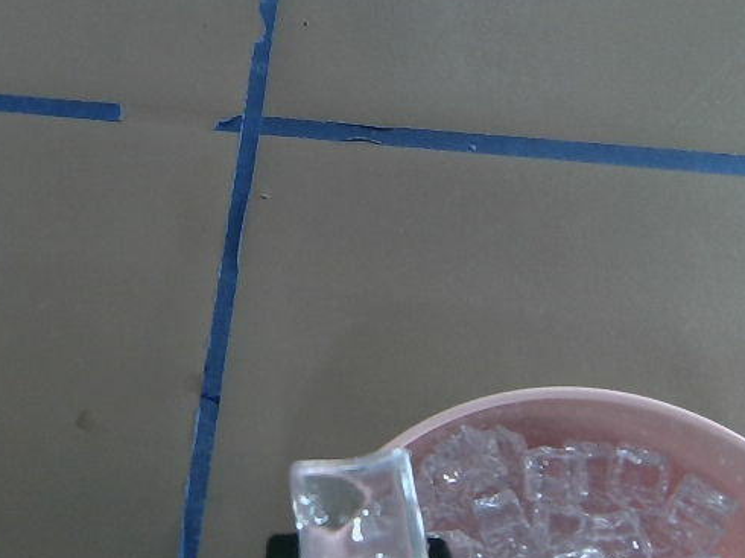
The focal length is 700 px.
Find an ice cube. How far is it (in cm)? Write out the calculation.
Location: (639, 470)
Endpoints: (609, 472), (668, 482)
Size in pixels = √((668 - 609)² + (482 - 472)²) = 60 px
Real size ≈ 2.2 cm
Depth = focal length × real size / size in pixels = 700 × 2.2 / 60 = 25.7 cm
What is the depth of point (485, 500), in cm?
27.8
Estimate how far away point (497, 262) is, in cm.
34.0
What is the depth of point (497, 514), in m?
0.278
